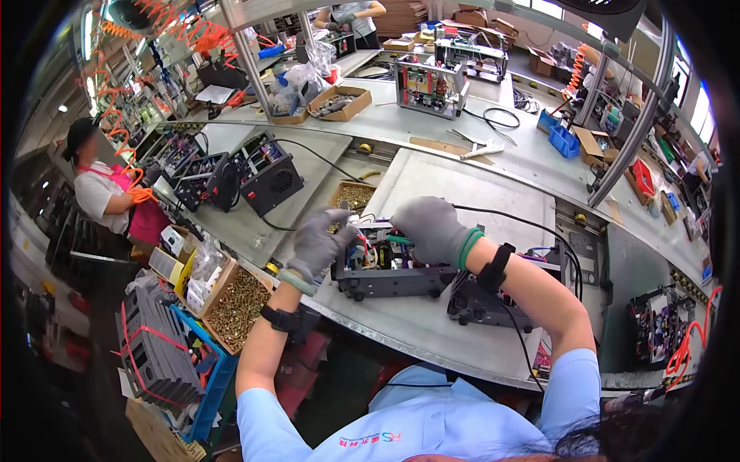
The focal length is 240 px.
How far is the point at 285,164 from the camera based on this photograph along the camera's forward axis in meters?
0.682

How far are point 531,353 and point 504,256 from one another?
1.225 feet

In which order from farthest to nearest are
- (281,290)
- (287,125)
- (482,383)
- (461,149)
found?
(287,125), (461,149), (482,383), (281,290)

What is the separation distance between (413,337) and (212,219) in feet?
2.687

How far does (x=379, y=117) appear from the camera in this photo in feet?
3.141

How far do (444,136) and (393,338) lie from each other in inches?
28.60

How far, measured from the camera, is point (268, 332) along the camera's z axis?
0.326 metres

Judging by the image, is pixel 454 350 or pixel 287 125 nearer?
pixel 454 350

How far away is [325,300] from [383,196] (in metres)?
0.353

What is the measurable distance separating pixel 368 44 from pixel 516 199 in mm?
1705

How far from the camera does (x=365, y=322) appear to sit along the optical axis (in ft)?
1.753

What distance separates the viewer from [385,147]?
2.834 ft

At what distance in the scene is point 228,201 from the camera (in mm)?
801

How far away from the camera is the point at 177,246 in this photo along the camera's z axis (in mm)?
693

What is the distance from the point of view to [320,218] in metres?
0.416

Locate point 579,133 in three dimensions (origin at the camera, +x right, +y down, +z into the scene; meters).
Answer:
(0.916, -0.395, 0.644)

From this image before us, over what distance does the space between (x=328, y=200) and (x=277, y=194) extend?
17.5 cm

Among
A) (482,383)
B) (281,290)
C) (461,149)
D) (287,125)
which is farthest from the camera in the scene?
(287,125)

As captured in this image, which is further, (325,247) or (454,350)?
(454,350)

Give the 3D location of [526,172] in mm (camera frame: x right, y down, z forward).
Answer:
(569, -186, 689)

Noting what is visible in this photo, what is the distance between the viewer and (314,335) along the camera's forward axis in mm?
868

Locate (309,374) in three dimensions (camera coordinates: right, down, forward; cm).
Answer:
(-23.2, 60.4, 79.3)
